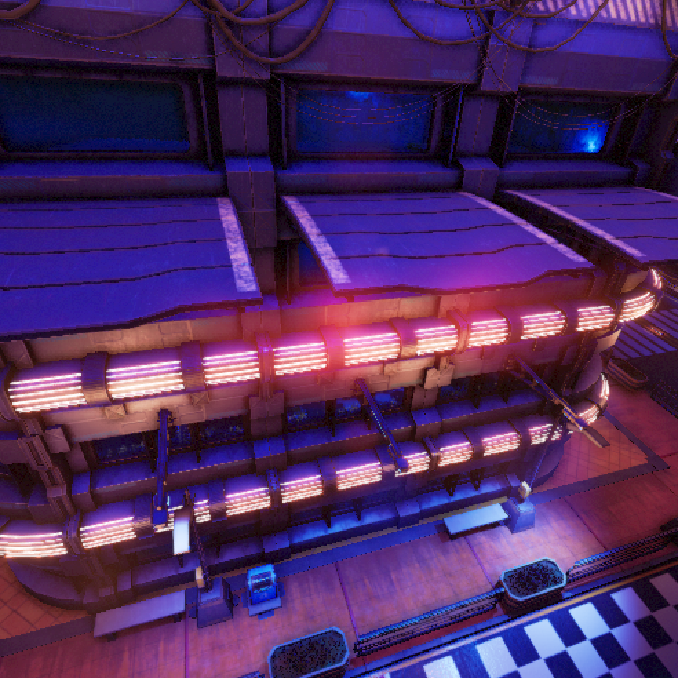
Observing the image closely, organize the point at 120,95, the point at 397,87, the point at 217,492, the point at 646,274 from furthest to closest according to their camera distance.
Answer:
the point at 646,274, the point at 217,492, the point at 397,87, the point at 120,95

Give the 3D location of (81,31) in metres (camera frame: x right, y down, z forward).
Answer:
(-3.78, -4.55, 6.80)

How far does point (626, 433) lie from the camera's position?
21.4m

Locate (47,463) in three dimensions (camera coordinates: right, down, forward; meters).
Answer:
(-6.65, 2.87, 10.44)

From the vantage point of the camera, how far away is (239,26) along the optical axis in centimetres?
714

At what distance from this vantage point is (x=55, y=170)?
783 centimetres

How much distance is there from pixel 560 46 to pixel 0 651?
2079 cm

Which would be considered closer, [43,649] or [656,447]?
[43,649]

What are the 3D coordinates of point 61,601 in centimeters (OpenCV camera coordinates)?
(-847, 806, 1388)

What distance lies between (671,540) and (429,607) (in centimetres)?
988

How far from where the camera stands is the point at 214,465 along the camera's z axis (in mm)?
12363

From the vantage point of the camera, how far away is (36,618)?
14.0 meters

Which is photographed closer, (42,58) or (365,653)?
(42,58)

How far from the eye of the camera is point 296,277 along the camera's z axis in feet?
34.6

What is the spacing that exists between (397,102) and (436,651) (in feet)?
50.4

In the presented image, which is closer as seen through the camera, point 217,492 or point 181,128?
point 181,128

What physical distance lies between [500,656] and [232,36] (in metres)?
17.2

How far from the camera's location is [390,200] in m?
8.56

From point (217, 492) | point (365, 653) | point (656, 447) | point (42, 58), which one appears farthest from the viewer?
point (656, 447)

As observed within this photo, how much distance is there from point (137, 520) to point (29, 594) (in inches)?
260

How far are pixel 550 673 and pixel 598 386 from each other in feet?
32.7

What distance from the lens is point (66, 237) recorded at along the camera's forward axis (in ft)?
20.5

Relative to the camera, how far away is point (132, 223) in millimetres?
6800
